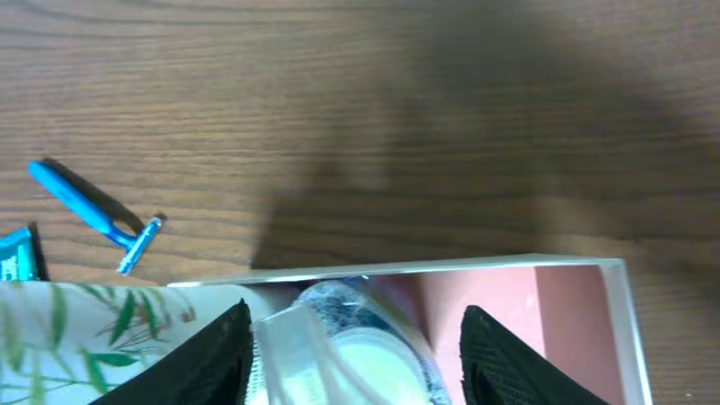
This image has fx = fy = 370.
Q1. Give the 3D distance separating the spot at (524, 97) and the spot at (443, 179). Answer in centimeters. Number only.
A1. 7.9

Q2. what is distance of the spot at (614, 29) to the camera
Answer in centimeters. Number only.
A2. 24.7

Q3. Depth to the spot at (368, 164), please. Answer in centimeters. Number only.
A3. 25.2

